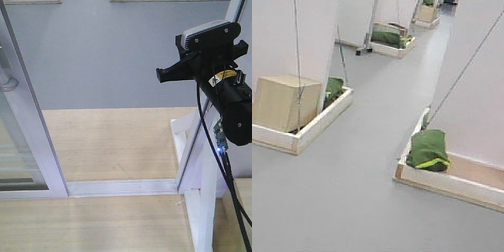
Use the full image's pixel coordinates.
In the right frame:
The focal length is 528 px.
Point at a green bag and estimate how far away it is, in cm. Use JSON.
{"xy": [427, 149], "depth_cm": 265.4}
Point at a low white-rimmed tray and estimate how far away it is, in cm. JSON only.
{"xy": [263, 132], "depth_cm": 272.4}
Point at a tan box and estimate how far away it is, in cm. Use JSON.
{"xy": [286, 102], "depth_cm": 269.5}
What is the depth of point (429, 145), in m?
2.711
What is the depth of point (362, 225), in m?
2.190
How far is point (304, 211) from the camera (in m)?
2.193
